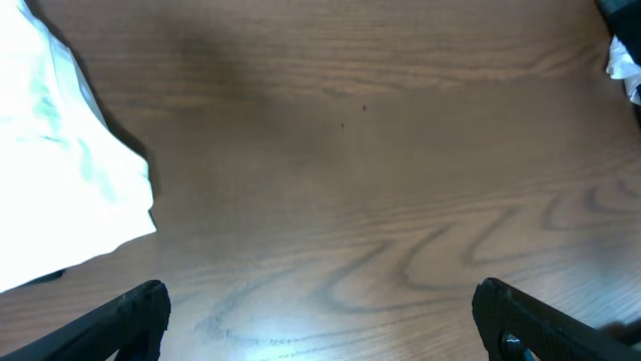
Prompt: Estimate the distance between the fingertips and the white garment @ (76, 200). Use millimeters. No need to be exact. Reply in plain English.
Response: The separation between the fingertips and the white garment @ (76, 200) measures 251 millimeters.

